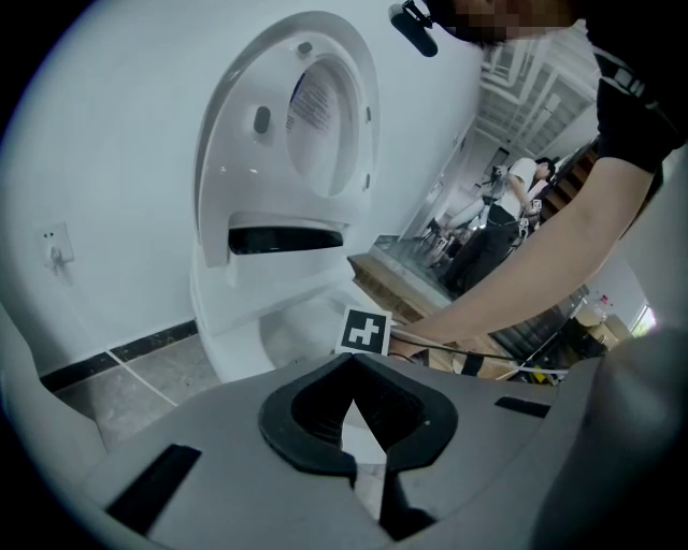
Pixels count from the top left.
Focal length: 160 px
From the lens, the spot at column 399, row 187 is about 109 centimetres away.
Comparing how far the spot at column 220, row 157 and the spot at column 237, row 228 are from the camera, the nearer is the spot at column 220, row 157.
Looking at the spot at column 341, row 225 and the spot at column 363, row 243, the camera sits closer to the spot at column 341, row 225.
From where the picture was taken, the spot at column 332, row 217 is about 35 centimetres away.
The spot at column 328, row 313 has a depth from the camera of 50 centimetres.
